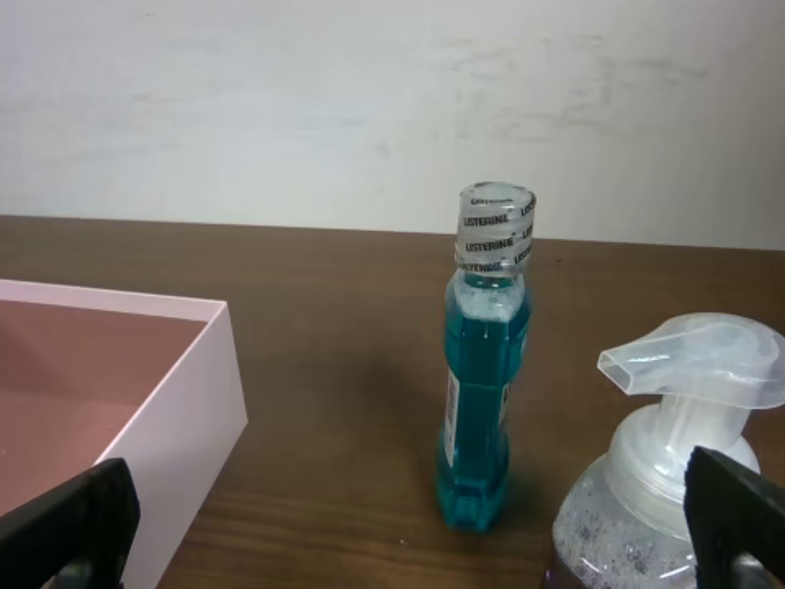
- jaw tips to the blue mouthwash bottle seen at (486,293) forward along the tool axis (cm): 13
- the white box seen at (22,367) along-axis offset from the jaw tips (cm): 23
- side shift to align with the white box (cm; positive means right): -25
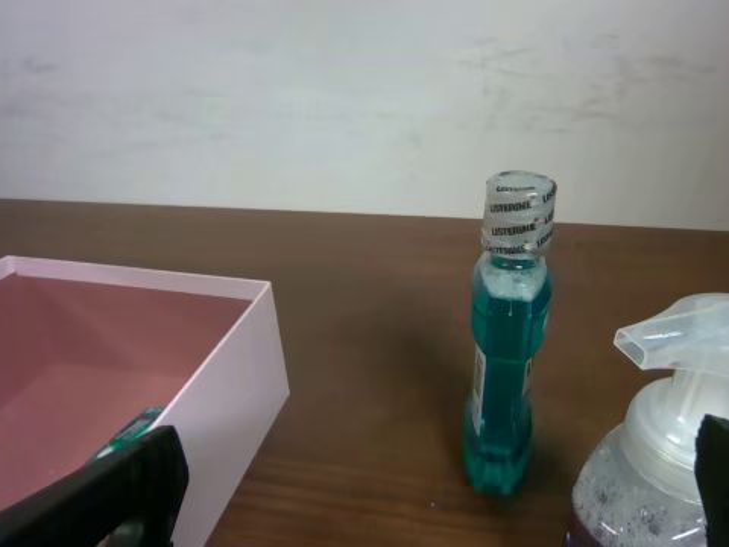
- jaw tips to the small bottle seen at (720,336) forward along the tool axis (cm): 5
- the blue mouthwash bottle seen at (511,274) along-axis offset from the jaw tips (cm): 13
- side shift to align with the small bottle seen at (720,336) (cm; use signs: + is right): +8
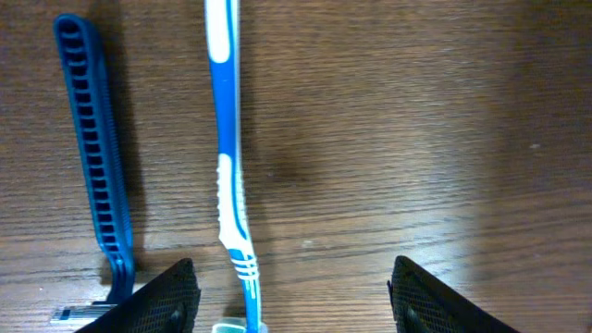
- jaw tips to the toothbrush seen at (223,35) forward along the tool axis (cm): 4
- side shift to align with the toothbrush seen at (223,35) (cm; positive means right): -2
